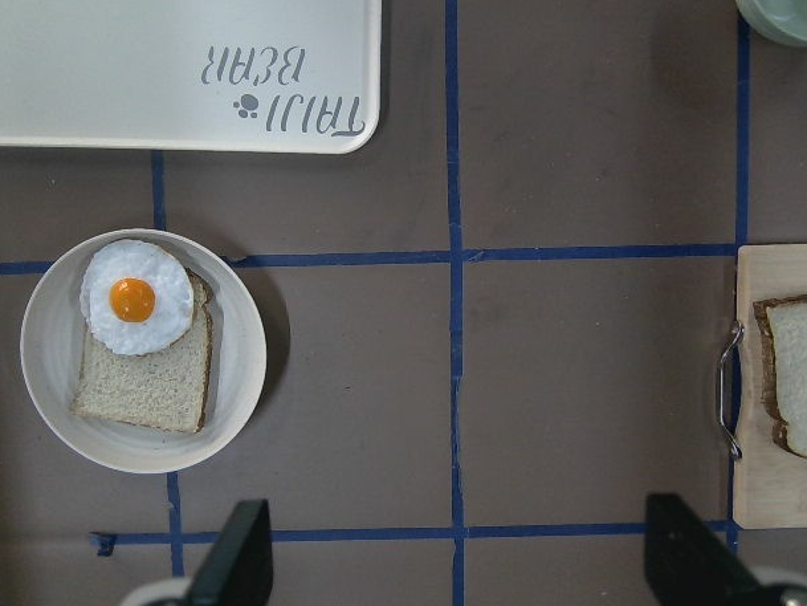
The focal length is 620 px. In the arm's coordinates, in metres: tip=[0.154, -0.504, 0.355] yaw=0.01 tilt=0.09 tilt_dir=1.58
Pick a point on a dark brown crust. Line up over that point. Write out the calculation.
Dark brown crust: pixel (759, 308)
Where the gripper would land: (424, 347)
Error right in the image ≈ 0.268 m
Error up in the image ≈ 0.027 m
Image right, in the arm's axes = (cos(yaw), sin(yaw)) = (cos(0.01), sin(0.01)) = (1.000, 0.010)
Image up, in the arm's axes = (-sin(yaw), cos(yaw)) = (-0.010, 1.000)
Move = error right · image right + error up · image up = 0.268 · (1.000, 0.010) + 0.027 · (-0.010, 1.000) = (0.268, 0.030) m
New position = tip + move = (0.154, -0.504) + (0.268, 0.030) = (0.422, -0.474) m
Distance to move = √(0.268² + 0.030²) = 0.270 m
Already lined up (within 0.02 m)? 0.270 ≥ 0.02, so no
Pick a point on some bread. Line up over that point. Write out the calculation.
Bread: pixel (795, 321)
Where the gripper would land: (424, 347)
Error right in the image ≈ 0.295 m
Error up in the image ≈ 0.016 m
Image right, in the arm's axes = (cos(yaw), sin(yaw)) = (cos(0.01), sin(0.01)) = (1.000, 0.010)
Image up, in the arm's axes = (-sin(yaw), cos(yaw)) = (-0.010, 1.000)
Move = error right · image right + error up · image up = 0.295 · (1.000, 0.010) + 0.016 · (-0.010, 1.000) = (0.295, 0.019) m
New position = tip + move = (0.154, -0.504) + (0.295, 0.019) = (0.449, -0.485) m
Distance to move = √(0.295² + 0.019²) = 0.296 m
Already lined up (within 0.02 m)? 0.296 ≥ 0.02, so no
